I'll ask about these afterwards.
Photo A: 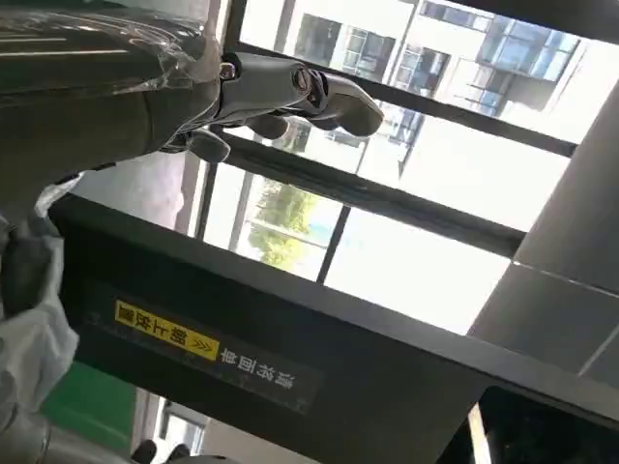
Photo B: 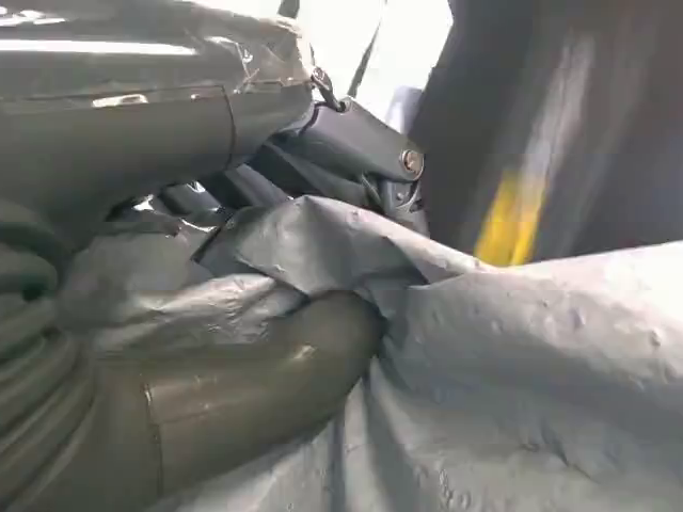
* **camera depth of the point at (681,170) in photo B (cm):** 18.1
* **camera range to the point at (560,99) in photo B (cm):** 19.9
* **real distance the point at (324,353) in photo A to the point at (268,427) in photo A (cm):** 9.6
